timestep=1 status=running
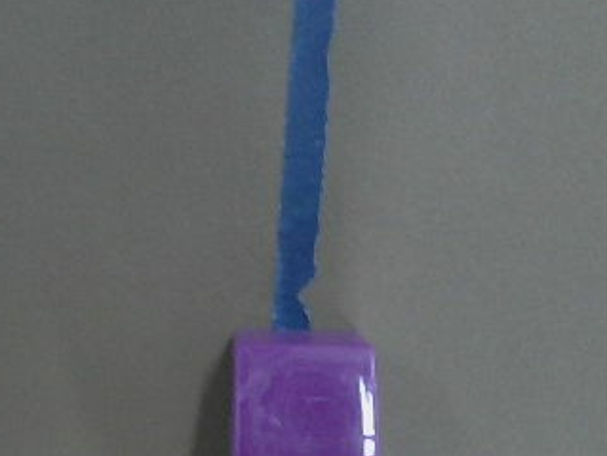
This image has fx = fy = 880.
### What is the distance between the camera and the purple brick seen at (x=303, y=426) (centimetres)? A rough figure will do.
19 cm.

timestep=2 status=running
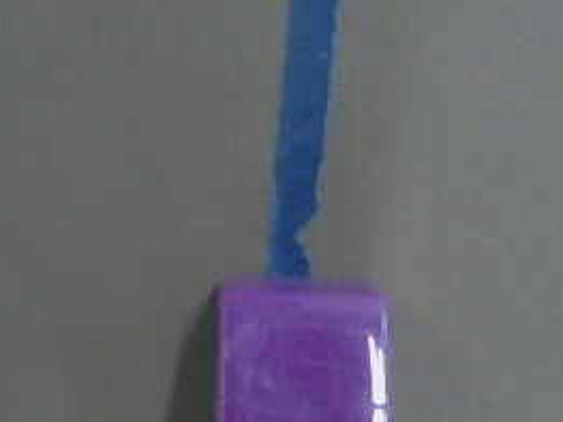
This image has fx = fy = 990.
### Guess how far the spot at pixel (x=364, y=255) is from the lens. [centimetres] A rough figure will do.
20 cm.

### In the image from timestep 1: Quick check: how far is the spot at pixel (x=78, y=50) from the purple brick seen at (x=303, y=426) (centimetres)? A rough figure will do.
10 cm.

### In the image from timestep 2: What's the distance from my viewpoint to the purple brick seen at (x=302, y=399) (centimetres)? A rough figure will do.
17 cm.

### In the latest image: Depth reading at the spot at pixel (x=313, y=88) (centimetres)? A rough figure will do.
20 cm.

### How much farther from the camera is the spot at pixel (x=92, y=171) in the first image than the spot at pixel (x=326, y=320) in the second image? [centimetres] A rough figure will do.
3 cm.

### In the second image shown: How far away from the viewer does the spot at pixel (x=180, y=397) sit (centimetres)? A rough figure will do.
20 cm.

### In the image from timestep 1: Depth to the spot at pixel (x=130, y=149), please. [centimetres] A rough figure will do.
21 cm.

